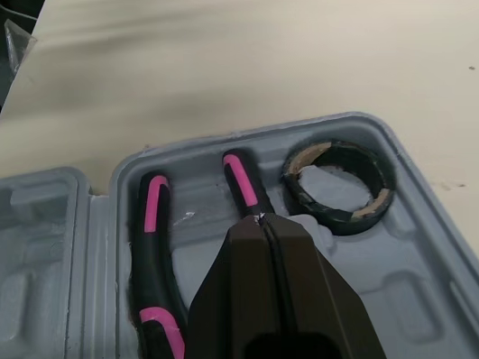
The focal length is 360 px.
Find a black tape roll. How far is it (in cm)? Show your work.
Position in the image: (346, 155)
Edges: (293, 153), (384, 212)
Apparent span = √((384 − 293)² + (212 − 153)²) = 108 px
Actual span ≈ 4.5 cm
Distance from the camera = focal length × actual span / apparent span = 360 × 4.5 / 108 = 15.0 cm
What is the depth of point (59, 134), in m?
0.196
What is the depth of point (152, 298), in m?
0.121
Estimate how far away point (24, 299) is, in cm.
12.9
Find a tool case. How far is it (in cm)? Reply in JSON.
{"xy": [36, 331], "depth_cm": 12.2}
